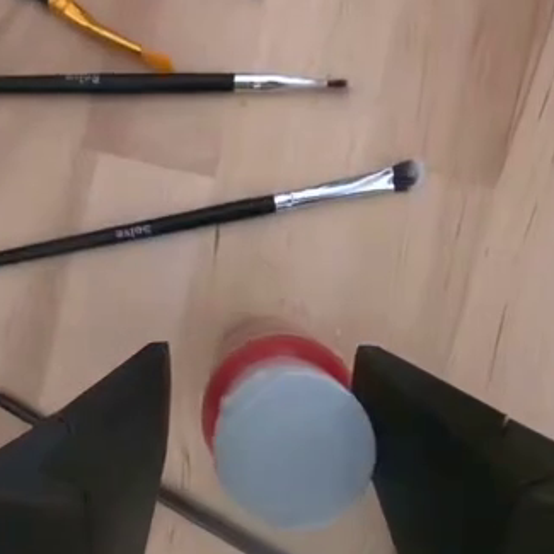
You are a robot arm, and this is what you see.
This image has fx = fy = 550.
How much space is there between your fingertips and the red bottle near (287,425)? Reply in plain English.
Close to 0.9in.
